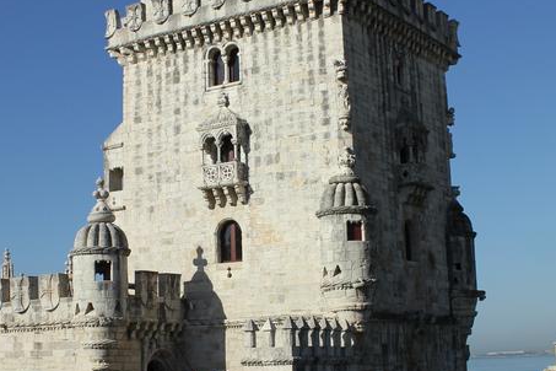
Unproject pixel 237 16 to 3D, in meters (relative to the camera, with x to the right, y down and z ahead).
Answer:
(-1.40, -5.76, 33.37)

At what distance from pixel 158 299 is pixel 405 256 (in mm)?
9176

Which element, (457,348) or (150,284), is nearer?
(150,284)

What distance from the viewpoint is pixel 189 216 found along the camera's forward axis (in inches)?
1331

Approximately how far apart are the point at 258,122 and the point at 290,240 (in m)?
4.24

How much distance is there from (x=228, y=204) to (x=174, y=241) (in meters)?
2.56

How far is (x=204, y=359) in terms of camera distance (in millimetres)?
32709

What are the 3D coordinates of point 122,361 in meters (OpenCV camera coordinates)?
(-4.87, 5.50, 30.09)

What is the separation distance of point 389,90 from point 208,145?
6.82 meters

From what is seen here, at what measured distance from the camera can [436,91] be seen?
128 feet

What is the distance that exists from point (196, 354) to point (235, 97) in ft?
29.1

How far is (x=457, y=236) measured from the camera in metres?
38.7

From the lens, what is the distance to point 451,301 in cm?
3828

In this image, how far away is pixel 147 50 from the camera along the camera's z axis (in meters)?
35.3

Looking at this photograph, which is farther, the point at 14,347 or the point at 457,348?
the point at 457,348

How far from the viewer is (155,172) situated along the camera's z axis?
34.7 m

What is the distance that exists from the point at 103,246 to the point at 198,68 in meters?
8.14

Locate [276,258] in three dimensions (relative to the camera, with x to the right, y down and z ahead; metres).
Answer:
(-0.05, 2.39, 32.06)

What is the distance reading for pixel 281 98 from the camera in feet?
107

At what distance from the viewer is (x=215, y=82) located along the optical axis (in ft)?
113
